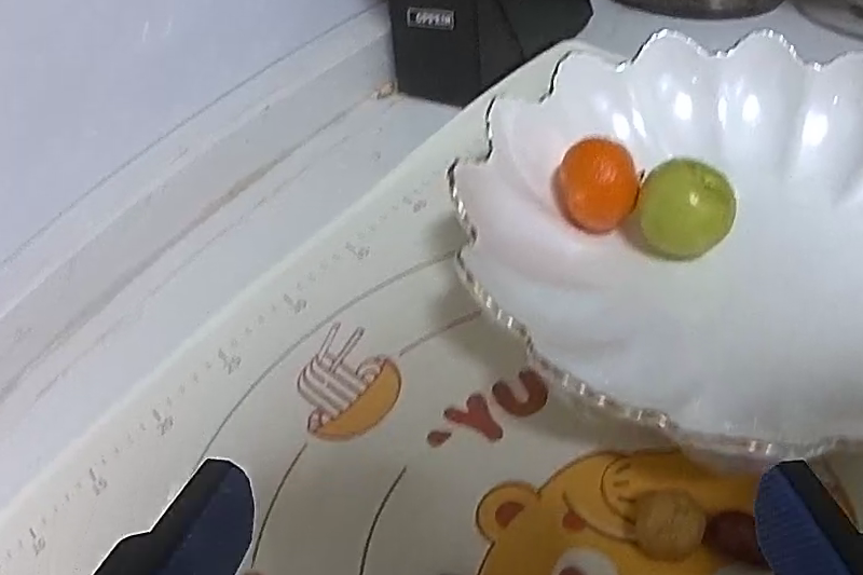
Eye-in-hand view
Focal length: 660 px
Splitting the photo down the middle, which half would be safe to throw away if the green apple @ 684,208 is needed, left or right?
(A) left
(B) right
A
If this photo were flipped top to bottom, which half would the green apple @ 684,208 appear in, right or left?
(A) left
(B) right
B
